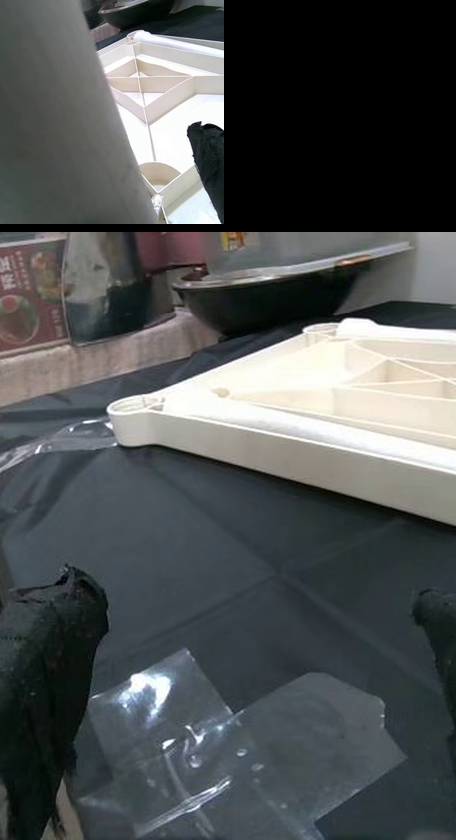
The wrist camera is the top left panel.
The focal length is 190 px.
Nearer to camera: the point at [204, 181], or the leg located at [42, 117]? the leg located at [42, 117]
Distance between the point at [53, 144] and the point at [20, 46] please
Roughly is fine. about 1 inch
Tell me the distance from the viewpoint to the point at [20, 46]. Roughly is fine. about 2 inches
